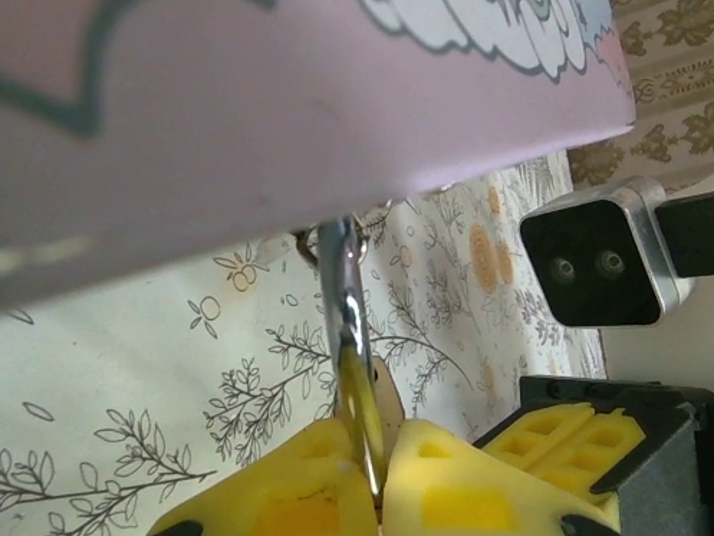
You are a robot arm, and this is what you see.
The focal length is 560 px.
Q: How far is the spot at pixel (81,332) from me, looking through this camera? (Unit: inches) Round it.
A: 4 in from the camera.
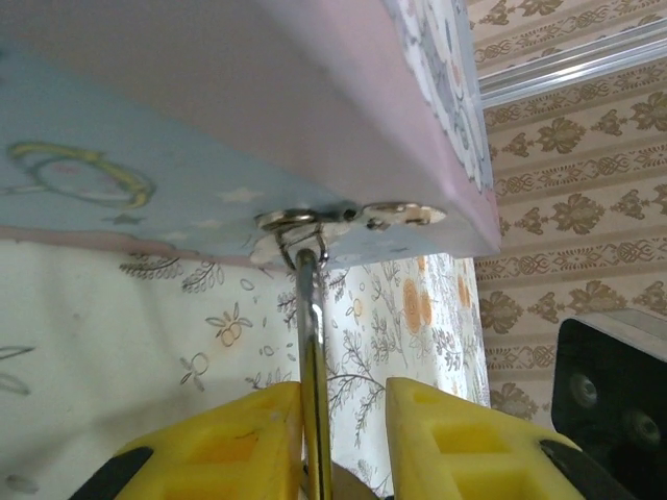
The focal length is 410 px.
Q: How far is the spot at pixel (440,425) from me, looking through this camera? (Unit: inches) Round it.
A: 3 in from the camera.
